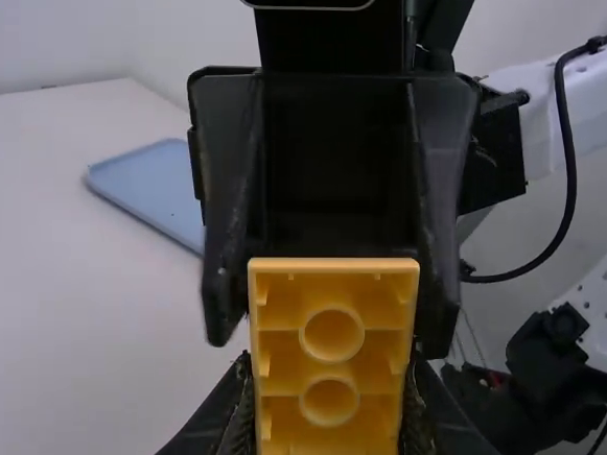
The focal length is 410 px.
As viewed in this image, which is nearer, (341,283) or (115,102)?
(341,283)

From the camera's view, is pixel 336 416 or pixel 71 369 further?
pixel 71 369

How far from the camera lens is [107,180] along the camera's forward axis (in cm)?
52.0

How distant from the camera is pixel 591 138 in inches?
9.12

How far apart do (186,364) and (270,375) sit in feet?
1.03

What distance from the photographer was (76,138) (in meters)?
0.57

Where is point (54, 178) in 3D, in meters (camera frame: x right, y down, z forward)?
(-0.287, -0.056, 0.474)

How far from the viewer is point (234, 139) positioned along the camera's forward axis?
103 mm

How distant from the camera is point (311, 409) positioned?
0.07m

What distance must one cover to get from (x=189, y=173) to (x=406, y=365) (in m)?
0.62

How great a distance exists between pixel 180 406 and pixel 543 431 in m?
0.32

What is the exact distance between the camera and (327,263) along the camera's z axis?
0.248 ft

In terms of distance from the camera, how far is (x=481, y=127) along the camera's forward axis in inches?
8.29

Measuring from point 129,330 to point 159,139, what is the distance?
0.43m

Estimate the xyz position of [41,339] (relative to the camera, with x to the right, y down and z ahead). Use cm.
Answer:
(-20.0, 8.6, 31.2)

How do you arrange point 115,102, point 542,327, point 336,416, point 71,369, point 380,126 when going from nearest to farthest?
point 336,416 → point 380,126 → point 71,369 → point 542,327 → point 115,102

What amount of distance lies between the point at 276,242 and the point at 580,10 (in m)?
0.88

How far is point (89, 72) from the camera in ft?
2.40

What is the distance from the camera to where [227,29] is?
0.78m

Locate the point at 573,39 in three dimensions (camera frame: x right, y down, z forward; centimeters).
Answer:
(50.9, -35.6, 75.2)

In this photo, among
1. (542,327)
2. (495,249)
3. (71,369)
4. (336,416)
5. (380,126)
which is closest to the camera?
(336,416)

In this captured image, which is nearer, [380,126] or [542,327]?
[380,126]

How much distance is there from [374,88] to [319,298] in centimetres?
7.9
